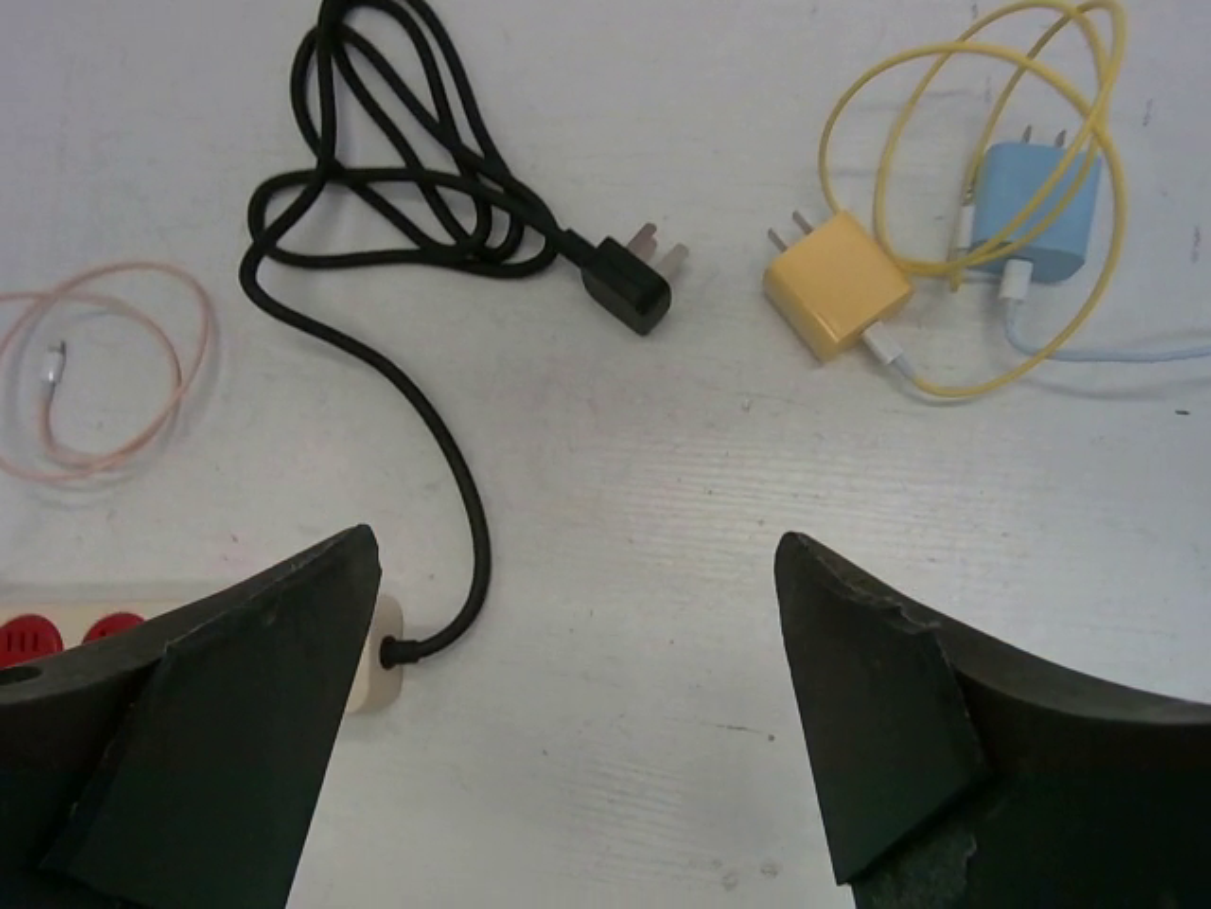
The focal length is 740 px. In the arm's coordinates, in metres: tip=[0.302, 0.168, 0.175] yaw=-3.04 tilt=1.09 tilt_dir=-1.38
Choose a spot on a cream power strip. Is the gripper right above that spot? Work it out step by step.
Cream power strip: pixel (40, 629)
Where the gripper would land: (658, 582)
Error right in the picture: about -0.259 m
Error up in the picture: about -0.021 m
Picture right, in the arm's axes = (cos(yaw), sin(yaw)) = (cos(-3.04), sin(-3.04)) = (-0.995, -0.101)
Picture up, in the arm's axes = (-sin(yaw), cos(yaw)) = (0.101, -0.995)
Move = error right * picture right + error up * picture up = -0.259 * (-0.995, -0.101) + (-0.021) * (0.101, -0.995) = (0.256, 0.047) m
New position = tip + move = (0.302, 0.168) + (0.256, 0.047) = (0.558, 0.215) m
Distance to move = sqrt(0.256^2 + 0.047^2) = 0.260 m
Lined up (within 0.02 m)? 0.260 >= 0.02, so no
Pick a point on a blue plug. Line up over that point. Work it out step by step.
Blue plug: pixel (1015, 169)
Where the gripper would land: (658, 582)
Error right in the picture: about 0.144 m
Error up in the picture: about 0.156 m
Picture right, in the arm's axes = (cos(yaw), sin(yaw)) = (cos(-3.04), sin(-3.04)) = (-0.995, -0.101)
Picture up, in the arm's axes = (-sin(yaw), cos(yaw)) = (0.101, -0.995)
Move = error right * picture right + error up * picture up = 0.144 * (-0.995, -0.101) + 0.156 * (0.101, -0.995) = (-0.128, -0.170) m
New position = tip + move = (0.302, 0.168) + (-0.128, -0.170) = (0.174, -0.002) m
Distance to move = sqrt((-0.128)^2 + (-0.170)^2) = 0.213 m
Lined up already (within 0.02 m)? 0.213 >= 0.02, so no
